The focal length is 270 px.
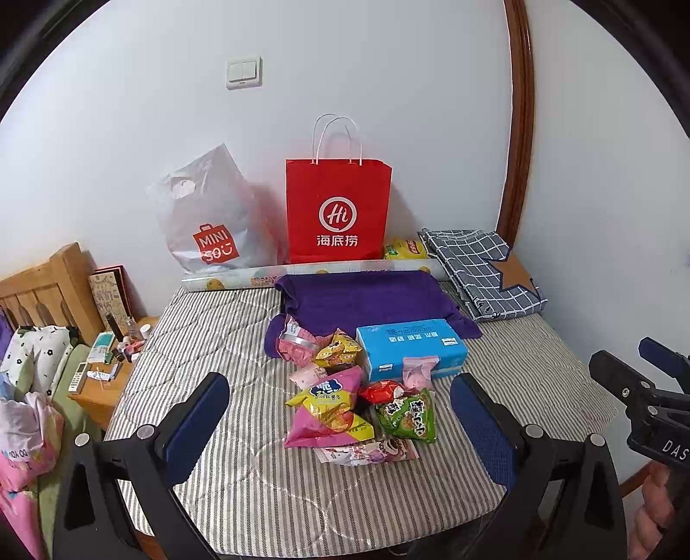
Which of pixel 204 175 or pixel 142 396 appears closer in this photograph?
pixel 142 396

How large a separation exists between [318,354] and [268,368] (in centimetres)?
10.1

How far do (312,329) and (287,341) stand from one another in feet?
0.355

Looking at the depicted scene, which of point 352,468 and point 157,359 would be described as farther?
point 157,359

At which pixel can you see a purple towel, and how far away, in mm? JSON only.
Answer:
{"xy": [366, 297], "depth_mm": 561}

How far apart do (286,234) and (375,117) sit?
39.4 centimetres

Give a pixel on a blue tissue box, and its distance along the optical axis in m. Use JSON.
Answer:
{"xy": [410, 346], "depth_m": 0.358}

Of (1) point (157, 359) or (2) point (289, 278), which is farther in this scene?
(2) point (289, 278)

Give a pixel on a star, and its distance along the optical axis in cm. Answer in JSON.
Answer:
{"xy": [515, 274], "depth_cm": 59.2}

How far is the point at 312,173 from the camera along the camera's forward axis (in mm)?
514

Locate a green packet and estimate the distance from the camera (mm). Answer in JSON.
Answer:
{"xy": [407, 415], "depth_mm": 267}

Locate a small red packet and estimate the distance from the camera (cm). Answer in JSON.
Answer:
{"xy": [383, 391], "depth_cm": 30.4}

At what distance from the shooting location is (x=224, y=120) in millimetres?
496

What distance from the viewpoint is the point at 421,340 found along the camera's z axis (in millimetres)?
368

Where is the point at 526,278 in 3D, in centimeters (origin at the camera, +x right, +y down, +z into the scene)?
(49.5, -5.5, 57.8)

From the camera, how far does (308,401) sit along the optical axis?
0.905 ft

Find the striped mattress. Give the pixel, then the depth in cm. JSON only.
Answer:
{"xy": [207, 335], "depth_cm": 44.8}

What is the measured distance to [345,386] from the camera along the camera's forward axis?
0.978ft

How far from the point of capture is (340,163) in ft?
1.713

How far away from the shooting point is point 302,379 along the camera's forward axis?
0.341 m

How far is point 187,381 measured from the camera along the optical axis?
353 millimetres

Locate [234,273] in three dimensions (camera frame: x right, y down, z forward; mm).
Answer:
(-238, -56, 559)

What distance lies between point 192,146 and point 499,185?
2.982 feet
